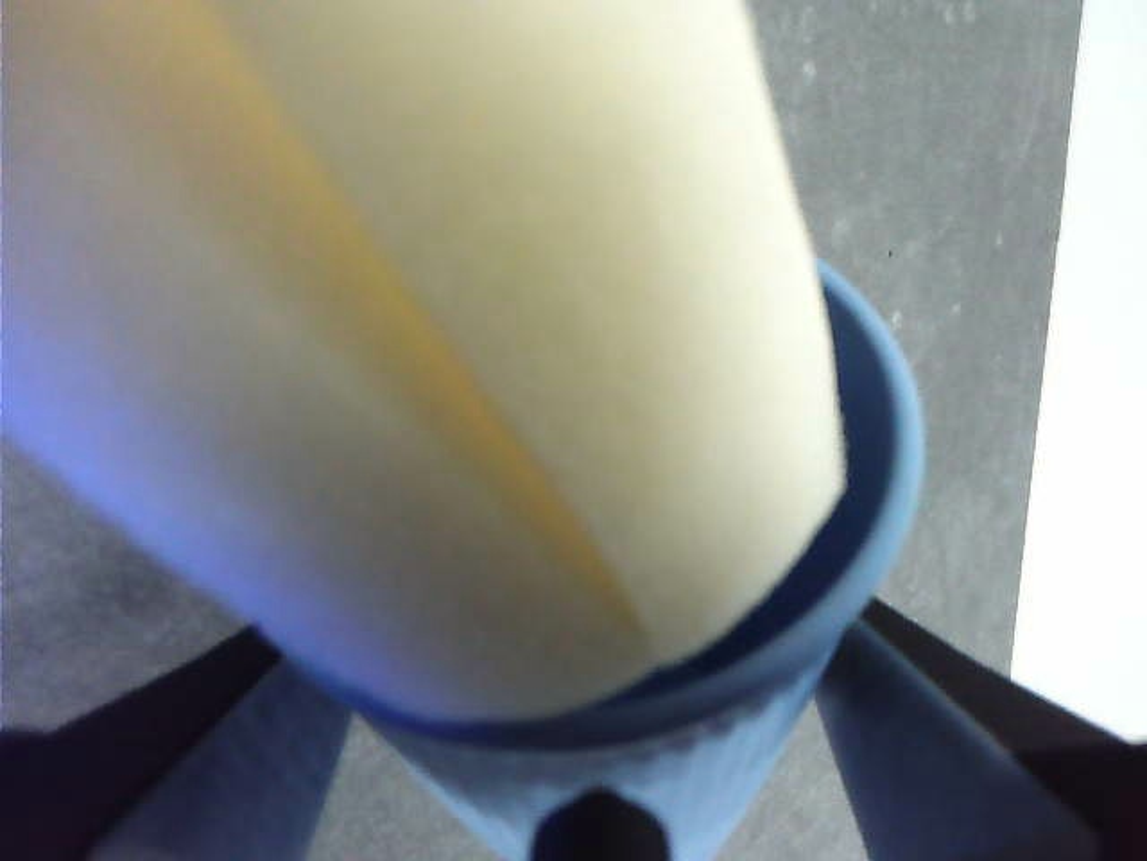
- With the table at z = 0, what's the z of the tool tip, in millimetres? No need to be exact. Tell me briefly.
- The fingertips are 100 millimetres off the table.
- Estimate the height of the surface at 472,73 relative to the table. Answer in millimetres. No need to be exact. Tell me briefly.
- Relative to the table, the height of the surface at 472,73 is 124 millimetres.
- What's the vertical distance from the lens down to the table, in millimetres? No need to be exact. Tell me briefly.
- The lens's height over the table is 182 millimetres.
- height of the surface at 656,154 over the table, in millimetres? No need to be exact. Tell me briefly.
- Measured up from the table, the surface at 656,154 is at 133 millimetres.
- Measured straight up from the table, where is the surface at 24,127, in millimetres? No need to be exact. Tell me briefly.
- The surface at 24,127 is 105 millimetres above the table.
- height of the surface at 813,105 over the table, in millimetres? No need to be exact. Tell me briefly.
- The surface at 813,105 is 0 millimetres above the table.
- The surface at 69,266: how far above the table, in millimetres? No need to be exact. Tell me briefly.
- Relative to the table, the height of the surface at 69,266 is 106 millimetres.
